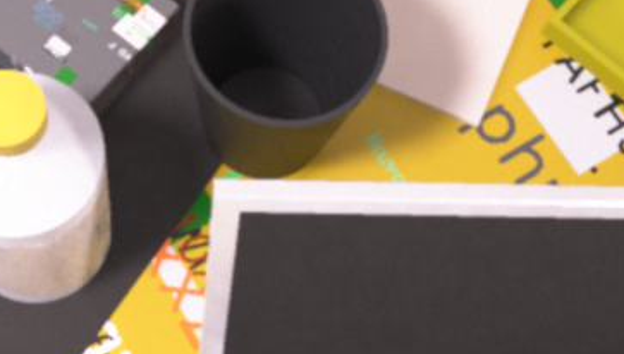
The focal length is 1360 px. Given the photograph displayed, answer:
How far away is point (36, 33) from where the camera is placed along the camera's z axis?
0.648 m

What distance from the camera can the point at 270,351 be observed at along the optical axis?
0.560m

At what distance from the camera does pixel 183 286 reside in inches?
25.41

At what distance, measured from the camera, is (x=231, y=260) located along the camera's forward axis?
0.495 metres

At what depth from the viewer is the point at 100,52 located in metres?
0.648
